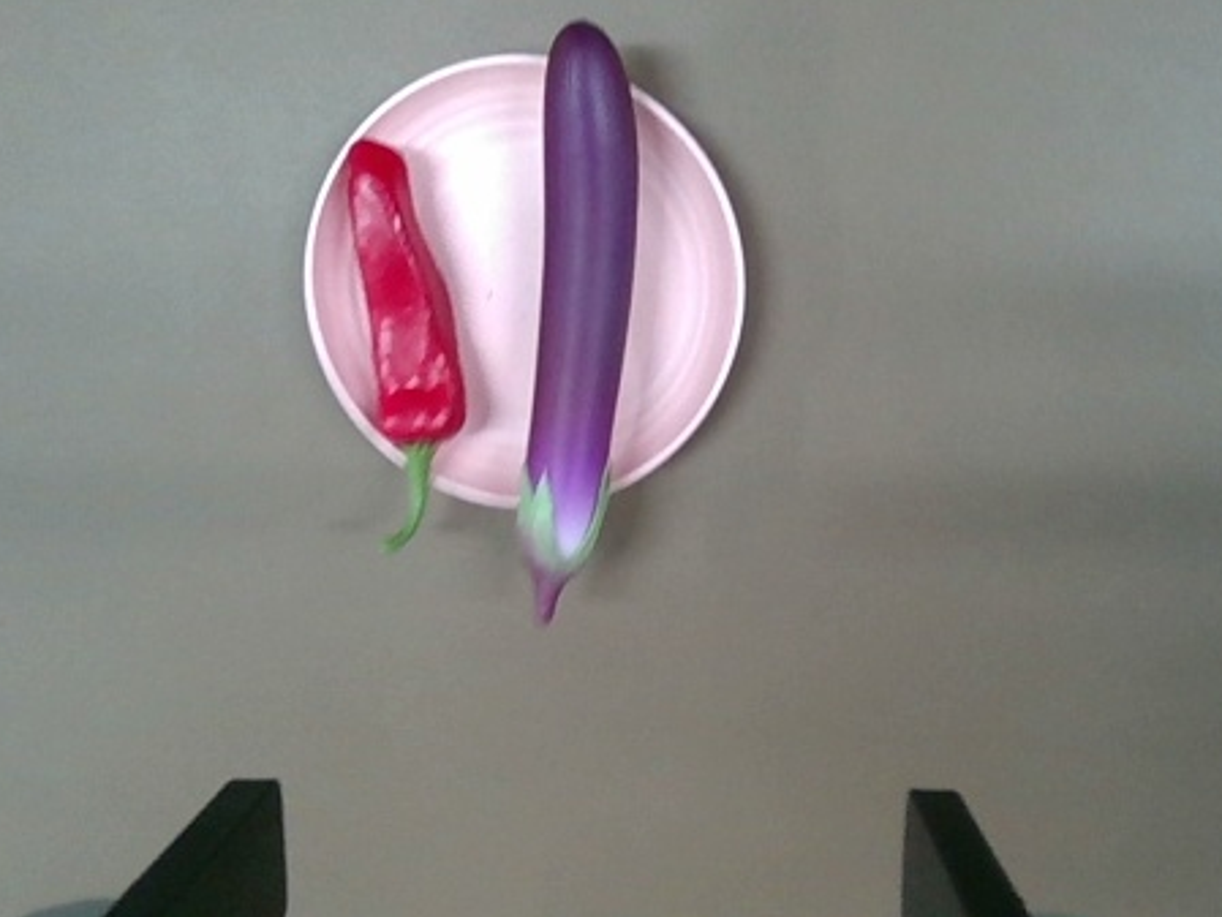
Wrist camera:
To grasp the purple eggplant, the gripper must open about 0.036 meters.
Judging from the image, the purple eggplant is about 0.227 meters long.
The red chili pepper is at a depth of 0.460 meters.
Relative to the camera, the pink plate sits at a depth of 0.474 meters.
